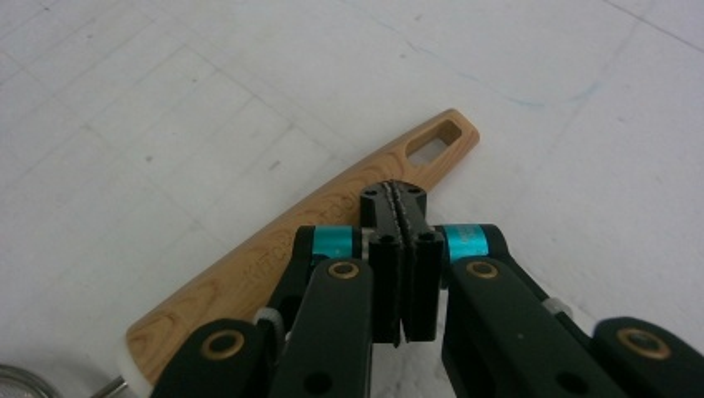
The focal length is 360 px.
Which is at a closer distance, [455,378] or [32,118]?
[455,378]

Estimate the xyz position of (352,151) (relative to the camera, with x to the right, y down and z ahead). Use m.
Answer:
(0.000, -0.017, 0.129)

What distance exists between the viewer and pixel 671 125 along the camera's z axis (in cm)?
13.5

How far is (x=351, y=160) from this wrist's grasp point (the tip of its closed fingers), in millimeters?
27

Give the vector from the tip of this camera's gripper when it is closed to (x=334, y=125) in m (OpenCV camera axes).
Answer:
(-0.015, -0.033, 0.020)

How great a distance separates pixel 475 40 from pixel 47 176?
0.550 feet

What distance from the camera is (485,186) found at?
0.411ft

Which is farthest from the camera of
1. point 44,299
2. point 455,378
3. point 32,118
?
point 32,118

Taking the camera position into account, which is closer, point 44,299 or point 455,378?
point 455,378

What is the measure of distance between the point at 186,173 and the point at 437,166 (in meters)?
0.087

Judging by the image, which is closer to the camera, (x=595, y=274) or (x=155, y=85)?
(x=595, y=274)

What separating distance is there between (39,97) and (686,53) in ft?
0.834

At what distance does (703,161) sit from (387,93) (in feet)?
0.382

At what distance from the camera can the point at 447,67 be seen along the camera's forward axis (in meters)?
0.142

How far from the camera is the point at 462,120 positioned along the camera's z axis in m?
0.130

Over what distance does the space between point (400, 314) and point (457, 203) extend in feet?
0.184

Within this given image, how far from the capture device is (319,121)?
0.133 metres

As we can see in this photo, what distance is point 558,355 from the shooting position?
49 millimetres

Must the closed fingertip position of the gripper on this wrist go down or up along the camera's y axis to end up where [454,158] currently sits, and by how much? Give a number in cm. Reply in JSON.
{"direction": "up", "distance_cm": 2.1}

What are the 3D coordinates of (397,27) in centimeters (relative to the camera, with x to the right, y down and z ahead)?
(1.9, -7.1, 14.9)

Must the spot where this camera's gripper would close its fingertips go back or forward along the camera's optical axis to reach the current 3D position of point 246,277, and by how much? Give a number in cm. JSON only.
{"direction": "back", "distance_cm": 2.7}

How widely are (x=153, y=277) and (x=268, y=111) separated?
6.9 cm

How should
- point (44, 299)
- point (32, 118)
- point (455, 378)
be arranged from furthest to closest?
1. point (32, 118)
2. point (44, 299)
3. point (455, 378)

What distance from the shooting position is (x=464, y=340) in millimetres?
66

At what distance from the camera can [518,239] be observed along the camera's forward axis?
0.119 m

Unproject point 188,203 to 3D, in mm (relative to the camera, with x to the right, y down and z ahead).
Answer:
(-55, 2, 121)

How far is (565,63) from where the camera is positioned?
0.144 metres
